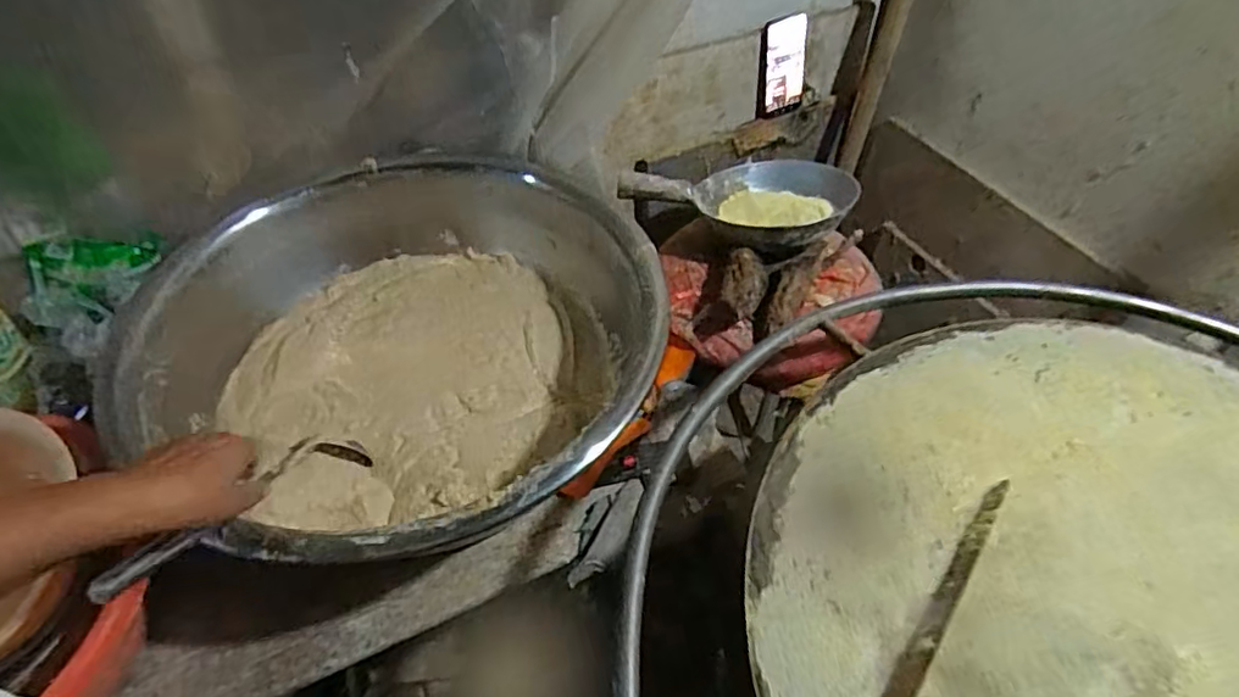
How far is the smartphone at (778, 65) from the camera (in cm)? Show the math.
Edges: (785, 16), (778, 116)
Physical size across the view ≈ 16.3 cm
Apparent size = √((785 − 778)² + (116 − 16)²) = 100 px
Focal length ≈ 690 px
Depth = focal length × physical size ÷ apparent size = 690 × 16.3 ÷ 100 = 112.5 cm
